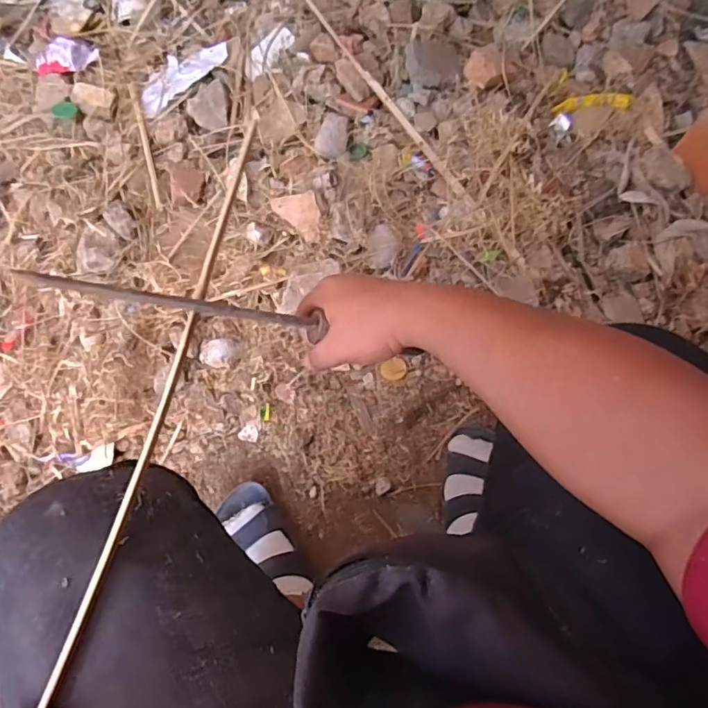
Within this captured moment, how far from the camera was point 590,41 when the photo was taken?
94.3 centimetres

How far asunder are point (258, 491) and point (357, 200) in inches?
18.61

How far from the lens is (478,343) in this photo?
349 millimetres

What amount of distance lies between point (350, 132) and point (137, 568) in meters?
0.765

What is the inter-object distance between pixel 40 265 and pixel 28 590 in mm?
663

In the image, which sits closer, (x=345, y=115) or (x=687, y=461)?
(x=687, y=461)

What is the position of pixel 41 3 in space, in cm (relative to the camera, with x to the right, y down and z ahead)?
(-58.1, -65.1, 98.6)

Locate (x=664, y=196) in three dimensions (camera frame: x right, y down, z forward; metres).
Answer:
(0.473, -0.239, 0.808)

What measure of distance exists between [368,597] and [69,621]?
197mm

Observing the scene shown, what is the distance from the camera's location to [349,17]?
96.3cm

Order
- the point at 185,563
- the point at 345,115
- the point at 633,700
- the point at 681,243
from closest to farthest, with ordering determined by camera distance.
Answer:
the point at 633,700
the point at 185,563
the point at 681,243
the point at 345,115

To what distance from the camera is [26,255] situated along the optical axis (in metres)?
0.857

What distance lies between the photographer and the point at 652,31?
3.084 feet

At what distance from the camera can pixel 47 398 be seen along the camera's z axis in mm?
794

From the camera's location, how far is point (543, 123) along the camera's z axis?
2.945 ft

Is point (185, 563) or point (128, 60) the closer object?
point (185, 563)

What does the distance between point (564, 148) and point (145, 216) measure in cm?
70.1

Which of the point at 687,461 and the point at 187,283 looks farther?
the point at 187,283

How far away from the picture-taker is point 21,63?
0.972 meters

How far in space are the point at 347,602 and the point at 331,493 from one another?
0.469 metres

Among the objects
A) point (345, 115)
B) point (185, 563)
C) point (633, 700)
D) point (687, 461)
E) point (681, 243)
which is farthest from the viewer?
point (345, 115)

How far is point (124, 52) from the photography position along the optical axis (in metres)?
0.987

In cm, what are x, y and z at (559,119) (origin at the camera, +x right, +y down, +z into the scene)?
(34.4, -39.4, 88.9)
